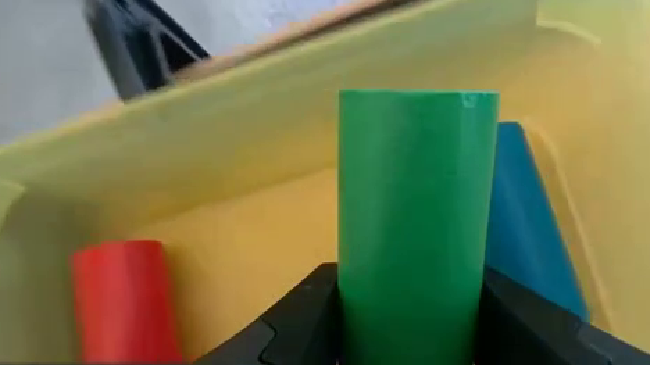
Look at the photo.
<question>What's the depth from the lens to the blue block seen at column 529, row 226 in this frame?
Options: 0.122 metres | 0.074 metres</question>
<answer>0.122 metres</answer>
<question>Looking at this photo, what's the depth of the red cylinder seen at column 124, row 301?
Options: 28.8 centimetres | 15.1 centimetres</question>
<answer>15.1 centimetres</answer>
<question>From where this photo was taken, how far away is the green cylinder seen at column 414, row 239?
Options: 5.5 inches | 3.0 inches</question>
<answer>3.0 inches</answer>
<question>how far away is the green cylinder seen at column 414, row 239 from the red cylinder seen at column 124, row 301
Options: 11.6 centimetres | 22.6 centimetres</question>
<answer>11.6 centimetres</answer>
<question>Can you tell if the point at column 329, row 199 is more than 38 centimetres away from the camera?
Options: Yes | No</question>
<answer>No</answer>
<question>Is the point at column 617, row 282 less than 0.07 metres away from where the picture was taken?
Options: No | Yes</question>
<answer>No</answer>
